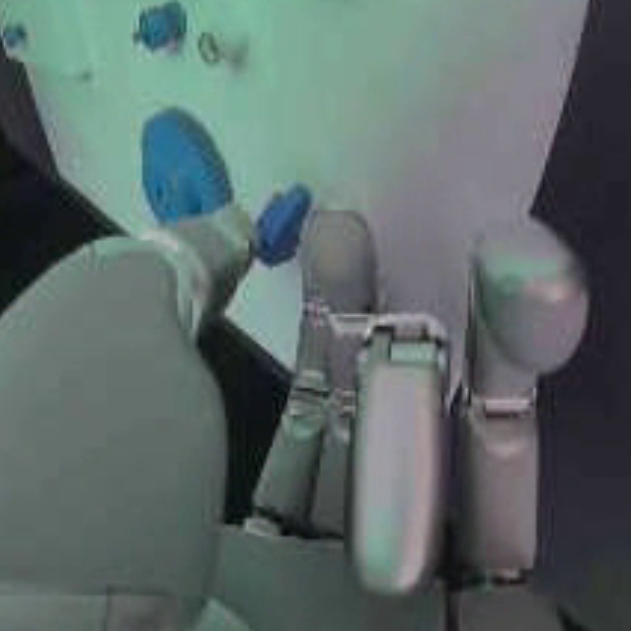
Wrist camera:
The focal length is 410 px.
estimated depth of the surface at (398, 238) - 13.2 cm
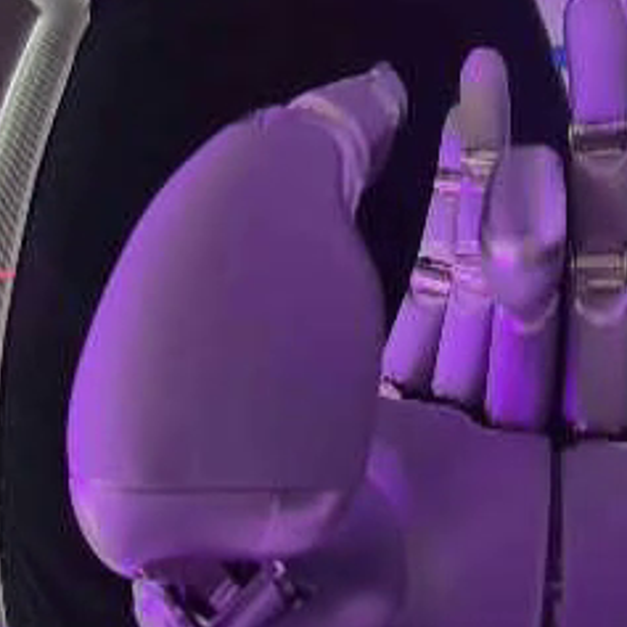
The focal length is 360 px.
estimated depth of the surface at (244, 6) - 86.2 cm
